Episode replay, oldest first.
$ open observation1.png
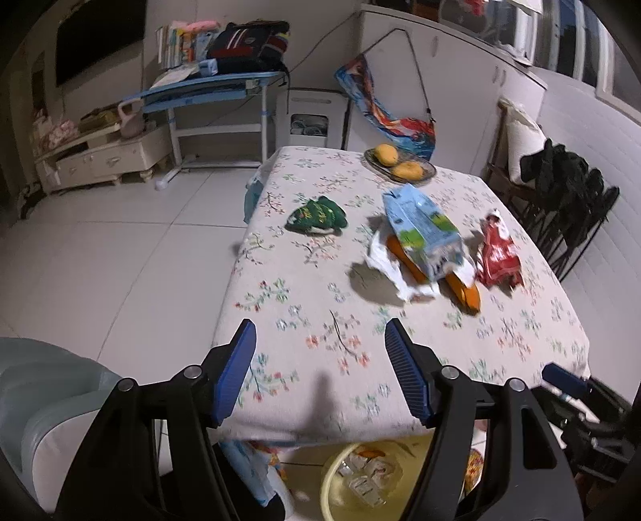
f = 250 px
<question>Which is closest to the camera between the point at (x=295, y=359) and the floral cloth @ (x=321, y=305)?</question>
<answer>the point at (x=295, y=359)</answer>
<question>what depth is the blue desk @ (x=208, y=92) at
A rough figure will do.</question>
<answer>about 82 centimetres</answer>
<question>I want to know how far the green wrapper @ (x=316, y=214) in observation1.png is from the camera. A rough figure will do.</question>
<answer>about 29 centimetres</answer>
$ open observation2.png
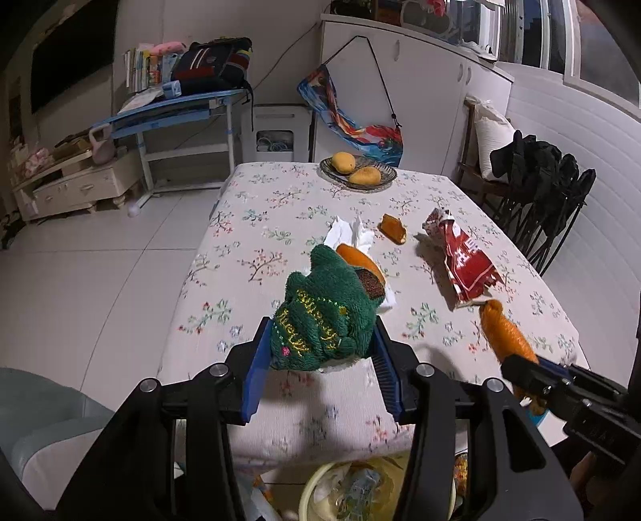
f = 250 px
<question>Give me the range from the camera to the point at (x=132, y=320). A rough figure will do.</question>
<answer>about 64 centimetres</answer>
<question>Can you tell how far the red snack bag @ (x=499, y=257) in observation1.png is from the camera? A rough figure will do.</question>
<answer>about 28 centimetres</answer>
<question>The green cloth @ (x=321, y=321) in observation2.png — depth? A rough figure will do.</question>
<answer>about 11 centimetres</answer>
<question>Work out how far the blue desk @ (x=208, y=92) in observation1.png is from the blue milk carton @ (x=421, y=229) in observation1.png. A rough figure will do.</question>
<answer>about 108 centimetres</answer>
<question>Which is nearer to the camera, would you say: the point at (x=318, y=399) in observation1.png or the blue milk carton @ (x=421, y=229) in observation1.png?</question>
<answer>the point at (x=318, y=399) in observation1.png</answer>
